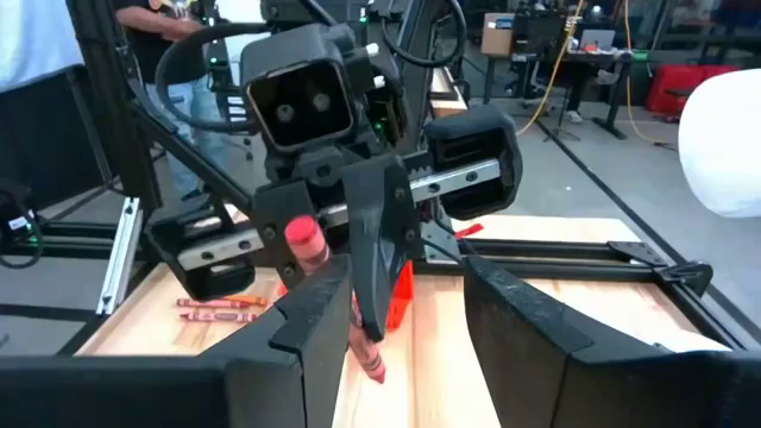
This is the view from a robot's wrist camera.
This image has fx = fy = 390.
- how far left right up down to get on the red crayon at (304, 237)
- Left 2.9 centimeters; up 1.6 centimeters.
